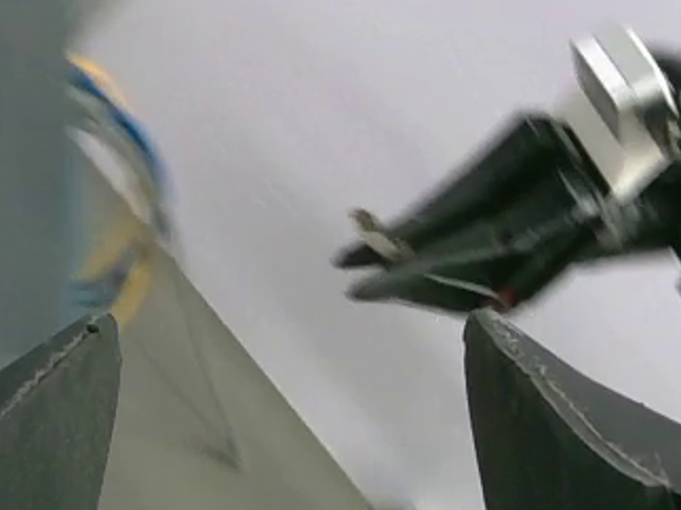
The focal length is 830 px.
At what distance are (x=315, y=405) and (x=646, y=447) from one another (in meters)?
0.953

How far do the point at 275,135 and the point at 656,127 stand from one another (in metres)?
0.633

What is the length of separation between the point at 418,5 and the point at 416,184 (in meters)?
0.193

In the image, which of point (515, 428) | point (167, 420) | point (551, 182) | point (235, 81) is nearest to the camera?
point (515, 428)

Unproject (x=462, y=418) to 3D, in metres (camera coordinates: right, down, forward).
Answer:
(0.139, 0.188, 0.969)

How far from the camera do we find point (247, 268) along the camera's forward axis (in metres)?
1.010

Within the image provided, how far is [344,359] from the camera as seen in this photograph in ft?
3.268

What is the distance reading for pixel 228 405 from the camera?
891 millimetres

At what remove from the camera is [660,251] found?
0.463 m

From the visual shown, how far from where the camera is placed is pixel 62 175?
1.323ft

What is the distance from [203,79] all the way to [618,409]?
36.14 inches

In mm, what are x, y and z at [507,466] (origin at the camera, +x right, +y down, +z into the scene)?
(23, 30, 120)

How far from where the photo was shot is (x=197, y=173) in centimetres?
100.1

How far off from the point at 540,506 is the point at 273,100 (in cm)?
87.3

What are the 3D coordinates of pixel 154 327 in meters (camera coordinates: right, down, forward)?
(-0.200, 0.078, 0.875)

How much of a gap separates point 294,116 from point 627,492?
888 mm

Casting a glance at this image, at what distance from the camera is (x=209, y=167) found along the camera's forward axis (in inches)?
39.12

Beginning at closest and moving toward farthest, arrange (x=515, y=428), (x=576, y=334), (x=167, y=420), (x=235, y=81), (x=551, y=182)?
1. (x=515, y=428)
2. (x=551, y=182)
3. (x=167, y=420)
4. (x=576, y=334)
5. (x=235, y=81)

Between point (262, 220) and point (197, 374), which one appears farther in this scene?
point (262, 220)

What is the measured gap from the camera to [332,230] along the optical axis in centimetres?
96.3

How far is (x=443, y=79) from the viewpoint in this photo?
0.881m

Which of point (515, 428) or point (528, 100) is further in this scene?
point (528, 100)
